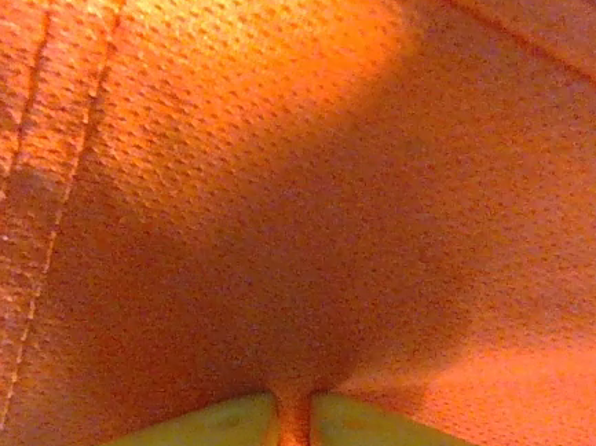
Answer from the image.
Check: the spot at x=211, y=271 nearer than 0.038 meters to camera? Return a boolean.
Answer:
false
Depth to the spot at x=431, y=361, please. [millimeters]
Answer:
approx. 85 millimeters
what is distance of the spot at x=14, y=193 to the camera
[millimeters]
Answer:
approx. 66 millimeters
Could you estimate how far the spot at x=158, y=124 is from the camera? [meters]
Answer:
approx. 0.066 meters
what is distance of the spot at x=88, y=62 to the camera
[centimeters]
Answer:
approx. 6.2 centimeters
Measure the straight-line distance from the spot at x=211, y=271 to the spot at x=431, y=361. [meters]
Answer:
approx. 0.038 meters
